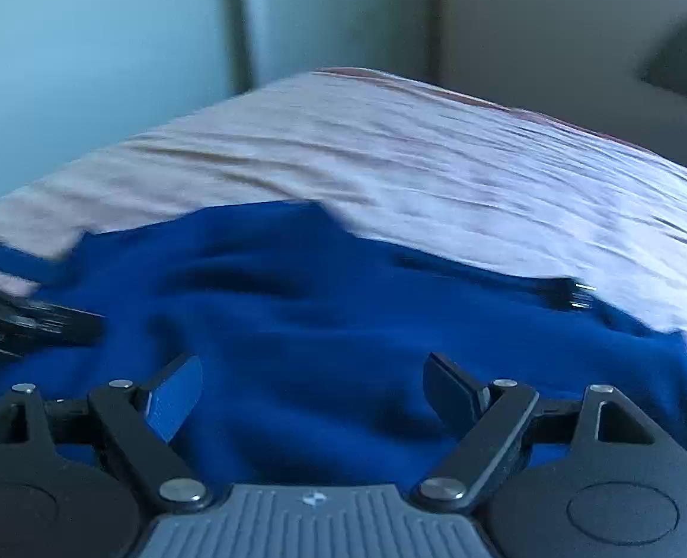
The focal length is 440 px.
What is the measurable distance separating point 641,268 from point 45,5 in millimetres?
917

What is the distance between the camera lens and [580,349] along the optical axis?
0.672 ft

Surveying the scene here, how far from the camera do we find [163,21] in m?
0.730

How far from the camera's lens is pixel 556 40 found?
3.552ft

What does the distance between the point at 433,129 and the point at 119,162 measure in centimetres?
36.5

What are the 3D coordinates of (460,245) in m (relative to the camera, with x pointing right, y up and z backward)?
(0.084, 0.024, -0.312)

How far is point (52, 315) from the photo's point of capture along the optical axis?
20.0cm

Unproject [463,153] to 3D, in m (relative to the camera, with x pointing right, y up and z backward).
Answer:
(0.128, 0.131, -0.444)

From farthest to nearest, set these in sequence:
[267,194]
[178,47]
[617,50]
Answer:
[617,50], [178,47], [267,194]

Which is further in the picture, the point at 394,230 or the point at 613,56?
the point at 613,56

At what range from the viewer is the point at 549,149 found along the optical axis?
0.459m

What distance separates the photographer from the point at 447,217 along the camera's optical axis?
1.121 ft

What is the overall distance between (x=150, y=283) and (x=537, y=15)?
134.6 cm

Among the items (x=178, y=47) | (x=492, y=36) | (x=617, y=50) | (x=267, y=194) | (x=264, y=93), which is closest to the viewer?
(x=267, y=194)

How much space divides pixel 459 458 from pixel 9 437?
0.088 meters

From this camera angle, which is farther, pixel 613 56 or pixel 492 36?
pixel 492 36

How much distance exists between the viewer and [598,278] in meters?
0.278

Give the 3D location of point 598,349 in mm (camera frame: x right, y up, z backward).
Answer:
(135, -38, -204)

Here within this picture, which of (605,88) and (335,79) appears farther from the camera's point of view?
(605,88)

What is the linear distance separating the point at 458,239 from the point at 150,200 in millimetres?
264

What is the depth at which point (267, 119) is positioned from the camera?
20.83 inches

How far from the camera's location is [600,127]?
112.3 cm

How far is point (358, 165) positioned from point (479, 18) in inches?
45.80
